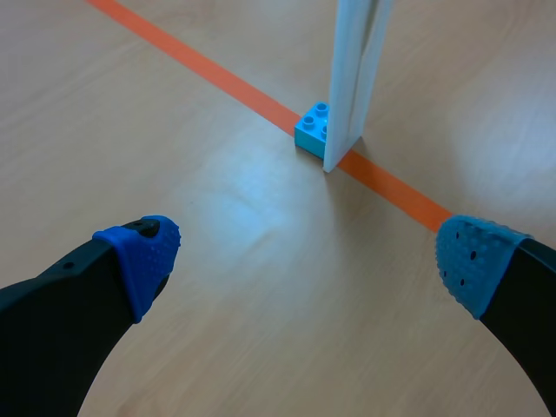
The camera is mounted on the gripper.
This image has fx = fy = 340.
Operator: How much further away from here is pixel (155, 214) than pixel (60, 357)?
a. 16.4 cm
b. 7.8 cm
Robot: a. 16.4 cm
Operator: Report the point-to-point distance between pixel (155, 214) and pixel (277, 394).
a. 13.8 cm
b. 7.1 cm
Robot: a. 13.8 cm
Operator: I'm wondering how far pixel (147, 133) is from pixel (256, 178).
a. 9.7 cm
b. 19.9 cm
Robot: a. 9.7 cm
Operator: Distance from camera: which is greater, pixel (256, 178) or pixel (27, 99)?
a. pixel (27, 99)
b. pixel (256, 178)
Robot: a. pixel (27, 99)
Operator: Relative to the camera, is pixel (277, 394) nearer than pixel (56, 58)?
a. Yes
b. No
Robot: a. Yes
